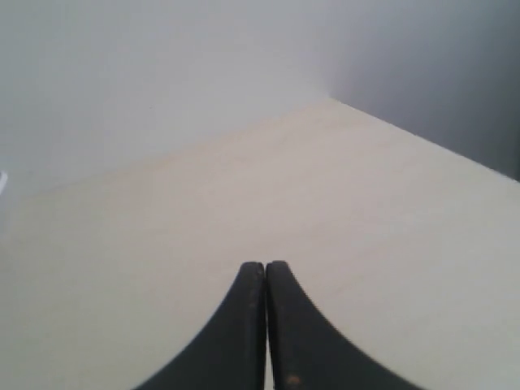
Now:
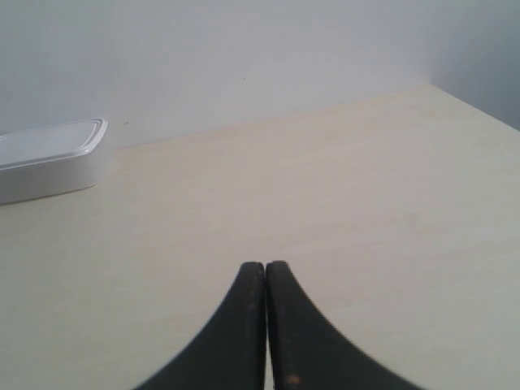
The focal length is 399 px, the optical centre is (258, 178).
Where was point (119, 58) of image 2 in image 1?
[11, 107]
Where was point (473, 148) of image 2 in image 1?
[370, 155]
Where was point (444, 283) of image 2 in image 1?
[353, 286]
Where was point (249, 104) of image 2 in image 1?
[160, 137]
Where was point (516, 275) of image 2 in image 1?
[414, 267]
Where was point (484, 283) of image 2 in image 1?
[387, 280]
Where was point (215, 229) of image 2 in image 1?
[132, 271]
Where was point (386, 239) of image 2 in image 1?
[299, 253]
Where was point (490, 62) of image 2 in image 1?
[378, 75]
